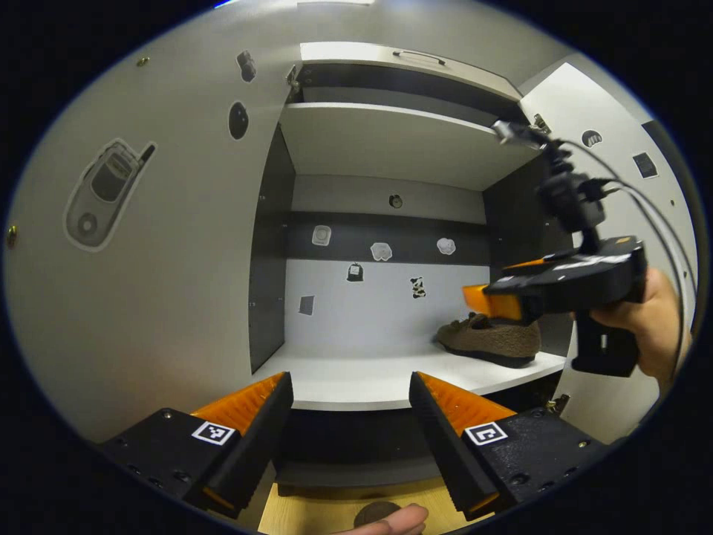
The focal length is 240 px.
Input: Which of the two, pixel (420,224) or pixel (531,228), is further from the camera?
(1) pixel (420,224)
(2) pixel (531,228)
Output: (1)
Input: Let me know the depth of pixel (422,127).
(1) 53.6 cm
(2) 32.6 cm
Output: (2)
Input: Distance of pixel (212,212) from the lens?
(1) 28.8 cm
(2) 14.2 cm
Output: (2)
